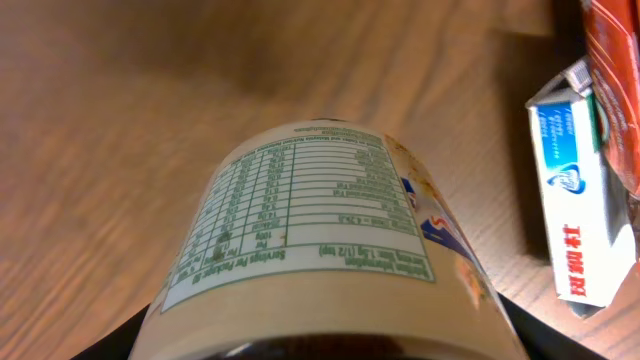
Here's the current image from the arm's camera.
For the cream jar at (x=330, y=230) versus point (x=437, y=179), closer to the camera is the cream jar at (x=330, y=230).
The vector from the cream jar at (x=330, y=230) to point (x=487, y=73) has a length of 0.177 metres.
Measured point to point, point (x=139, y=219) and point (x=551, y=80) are 0.258 metres apart.
